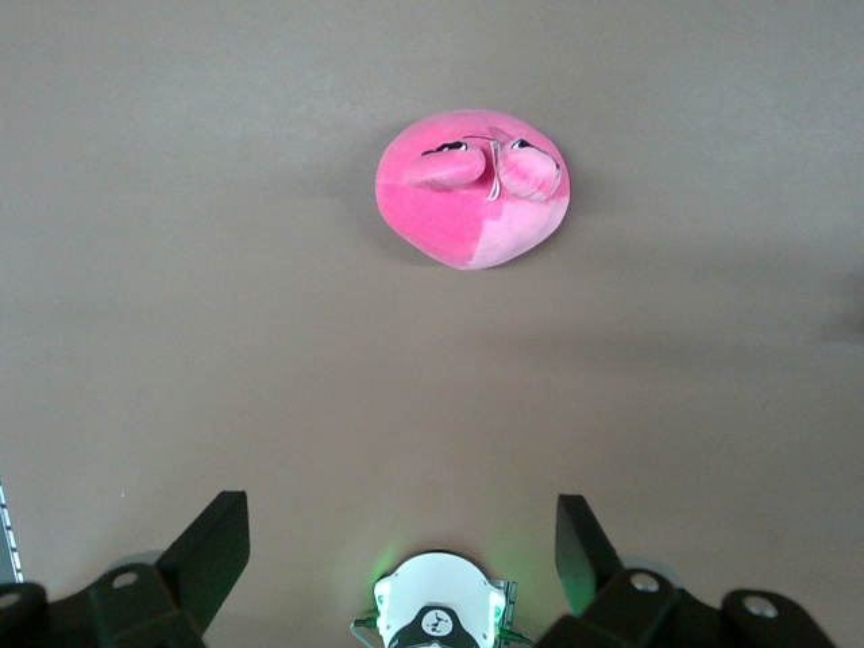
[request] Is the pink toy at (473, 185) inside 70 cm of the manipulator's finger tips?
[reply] yes
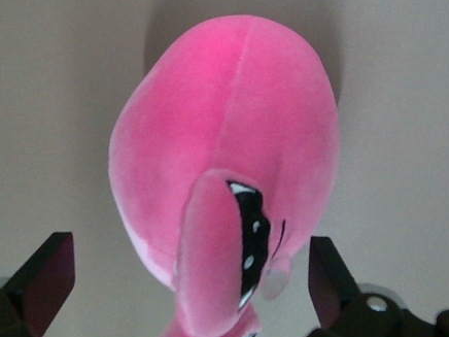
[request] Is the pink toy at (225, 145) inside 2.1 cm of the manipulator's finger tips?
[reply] no
